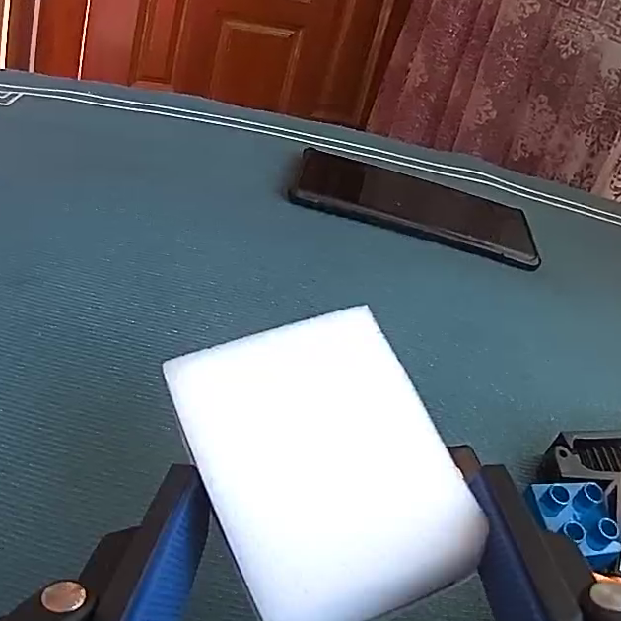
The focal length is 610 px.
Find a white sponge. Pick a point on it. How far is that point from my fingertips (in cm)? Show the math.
Where the fingertips would meet: pixel (335, 480), depth ≈ 13.1 cm
White sponge: pixel (334, 484), depth ≈ 10.7 cm
Ahead = object depth - fingertip depth = 10.7 - 13.1 = -2.4 cm
Right of the fingertips ≈ 0.0 cm
Down from the fingertips ≈ -0.5 cm
Straight-line distance = sqrt(ahead^2 + right^2 + down^2) = sqrt((-2.4)^2 + 0.0^2 + (-0.5)^2) = 2.5 cm
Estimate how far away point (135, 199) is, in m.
0.317
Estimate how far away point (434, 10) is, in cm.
80.2
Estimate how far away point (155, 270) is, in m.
0.273
